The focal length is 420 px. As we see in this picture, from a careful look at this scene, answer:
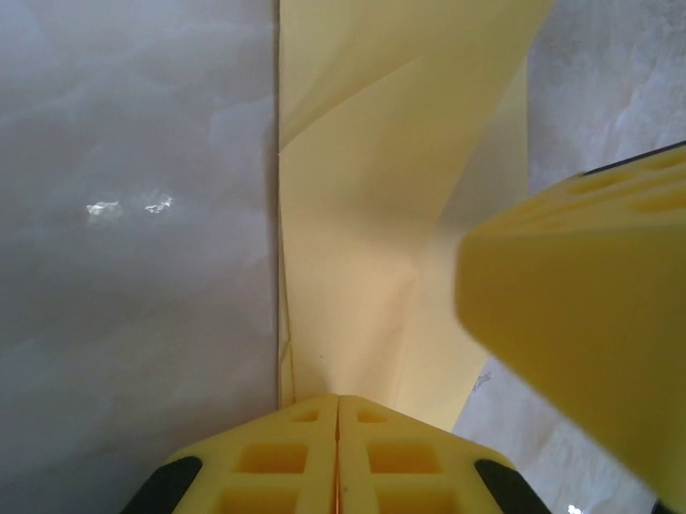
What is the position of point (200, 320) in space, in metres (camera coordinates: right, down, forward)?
(-0.024, 0.011, 0.075)

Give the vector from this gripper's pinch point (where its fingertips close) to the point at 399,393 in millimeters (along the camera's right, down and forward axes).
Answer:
(15, 0, 15)

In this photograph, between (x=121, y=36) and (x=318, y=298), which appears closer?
(x=121, y=36)

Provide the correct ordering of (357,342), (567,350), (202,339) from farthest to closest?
(357,342) → (202,339) → (567,350)

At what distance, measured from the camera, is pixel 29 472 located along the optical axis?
0.060 metres

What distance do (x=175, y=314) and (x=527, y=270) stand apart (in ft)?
0.185

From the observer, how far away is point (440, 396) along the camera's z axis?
12.2cm

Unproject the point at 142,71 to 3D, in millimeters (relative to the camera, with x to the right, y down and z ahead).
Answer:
(-30, -29, 65)

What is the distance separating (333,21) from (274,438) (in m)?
0.081

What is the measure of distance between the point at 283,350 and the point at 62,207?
1.84 inches

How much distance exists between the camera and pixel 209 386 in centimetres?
7.7

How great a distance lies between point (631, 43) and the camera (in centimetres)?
19.6

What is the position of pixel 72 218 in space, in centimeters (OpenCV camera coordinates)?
(-3.8, -0.6, 6.1)

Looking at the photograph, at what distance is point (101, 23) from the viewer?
61 millimetres

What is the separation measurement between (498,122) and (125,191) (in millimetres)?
109

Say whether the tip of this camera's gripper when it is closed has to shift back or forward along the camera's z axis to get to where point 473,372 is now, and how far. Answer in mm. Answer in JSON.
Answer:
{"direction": "forward", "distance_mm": 39}

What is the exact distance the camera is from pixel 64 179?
0.197 ft

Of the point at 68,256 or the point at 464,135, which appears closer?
the point at 68,256

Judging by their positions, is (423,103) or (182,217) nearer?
(182,217)

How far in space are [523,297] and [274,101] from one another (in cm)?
5.6

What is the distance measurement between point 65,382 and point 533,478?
17.5 centimetres

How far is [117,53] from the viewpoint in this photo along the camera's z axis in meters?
0.063

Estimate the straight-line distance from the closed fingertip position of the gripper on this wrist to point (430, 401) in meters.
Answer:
0.037

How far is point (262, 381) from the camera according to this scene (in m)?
0.084

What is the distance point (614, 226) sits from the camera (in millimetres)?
50

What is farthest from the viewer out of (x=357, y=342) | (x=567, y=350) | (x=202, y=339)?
(x=357, y=342)

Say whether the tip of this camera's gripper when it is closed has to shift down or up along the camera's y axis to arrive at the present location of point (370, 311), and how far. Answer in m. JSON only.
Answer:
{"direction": "up", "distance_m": 0.022}
